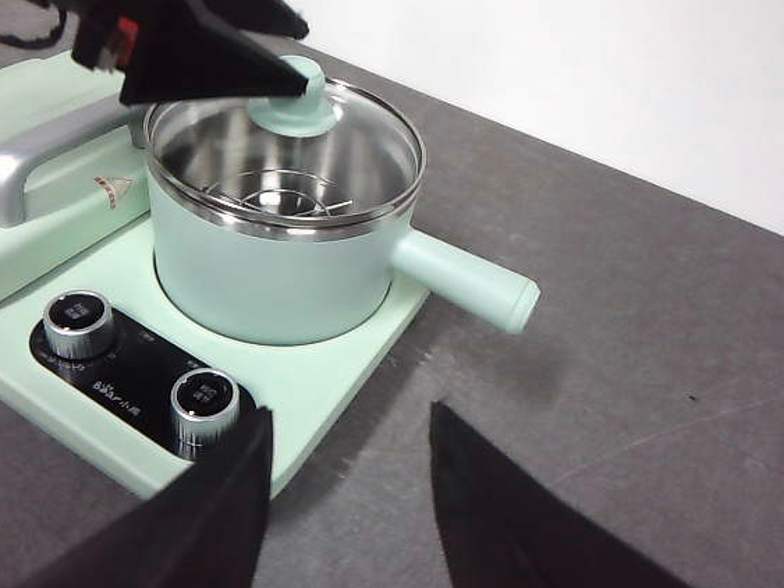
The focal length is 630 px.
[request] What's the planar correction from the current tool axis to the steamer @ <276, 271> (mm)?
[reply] 38mm left; 43mm down.
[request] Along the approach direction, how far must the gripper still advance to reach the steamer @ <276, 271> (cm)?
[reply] 19.8cm.
